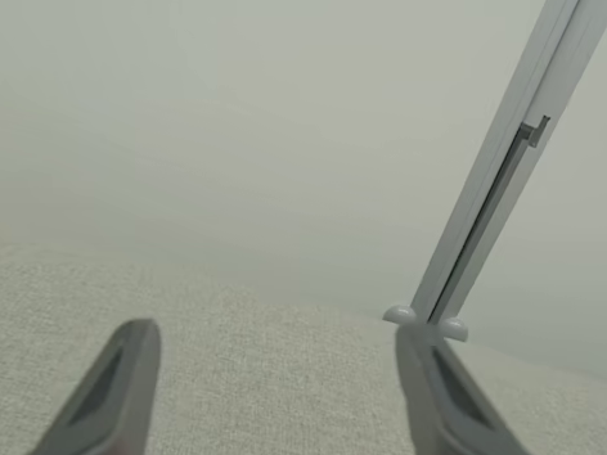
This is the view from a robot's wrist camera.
Is pixel (470, 411) more remote from the camera than pixel (594, 120)?
nope
From where this photo was taken, how far away is pixel (417, 63)? No need to be exact.
approx. 68 centimeters
Estimate how far from the lens pixel (556, 185) is. No need to be exact.
approx. 73 centimeters
